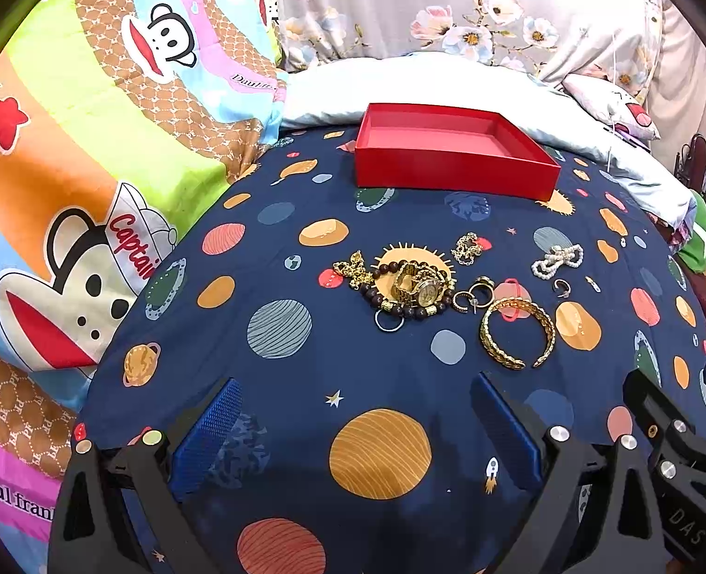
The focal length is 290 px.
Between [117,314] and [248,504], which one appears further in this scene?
[117,314]

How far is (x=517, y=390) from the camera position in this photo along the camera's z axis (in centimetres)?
15.1

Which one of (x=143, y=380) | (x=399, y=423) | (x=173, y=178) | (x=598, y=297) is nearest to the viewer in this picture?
(x=399, y=423)

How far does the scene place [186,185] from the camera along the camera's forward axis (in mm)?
283

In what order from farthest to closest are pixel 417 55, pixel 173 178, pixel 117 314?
pixel 417 55 → pixel 173 178 → pixel 117 314

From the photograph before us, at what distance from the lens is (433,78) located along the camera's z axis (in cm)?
70.0

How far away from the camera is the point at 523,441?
6.5 centimetres

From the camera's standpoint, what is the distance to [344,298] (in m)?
0.209

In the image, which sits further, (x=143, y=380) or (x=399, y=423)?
(x=143, y=380)

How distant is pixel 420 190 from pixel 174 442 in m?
0.313

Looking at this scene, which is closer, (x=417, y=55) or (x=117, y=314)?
(x=117, y=314)

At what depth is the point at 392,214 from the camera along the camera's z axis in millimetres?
276

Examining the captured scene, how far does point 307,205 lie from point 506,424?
0.903 ft

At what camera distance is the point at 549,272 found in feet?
0.679

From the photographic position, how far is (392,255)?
236 mm

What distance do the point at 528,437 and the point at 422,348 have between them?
11.3 centimetres

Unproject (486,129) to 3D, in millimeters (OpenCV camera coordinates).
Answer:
(243, -290, 425)

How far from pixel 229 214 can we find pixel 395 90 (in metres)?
0.493

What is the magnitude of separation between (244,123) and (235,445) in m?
0.472

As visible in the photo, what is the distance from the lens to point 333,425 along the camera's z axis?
148 millimetres

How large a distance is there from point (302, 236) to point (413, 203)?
120 mm

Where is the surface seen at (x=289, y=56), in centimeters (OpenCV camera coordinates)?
(-27.3, -99.2, 91.7)

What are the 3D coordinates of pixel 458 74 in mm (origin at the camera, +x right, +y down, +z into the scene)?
(391, -794, 795)
